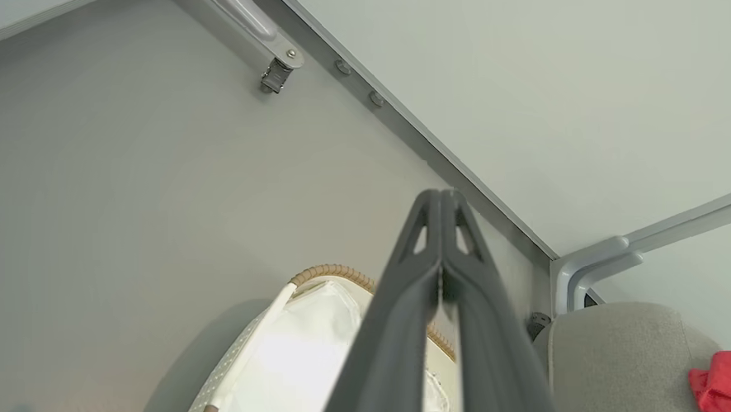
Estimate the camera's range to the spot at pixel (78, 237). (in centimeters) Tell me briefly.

It's 45.3 centimeters away.

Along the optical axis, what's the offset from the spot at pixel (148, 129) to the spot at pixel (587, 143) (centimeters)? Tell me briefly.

About 14.5 centimeters further away.

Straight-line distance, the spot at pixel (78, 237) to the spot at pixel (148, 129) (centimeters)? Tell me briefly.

Best guess: 15.7 centimeters.

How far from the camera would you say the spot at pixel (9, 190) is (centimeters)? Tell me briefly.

43.4 centimeters.

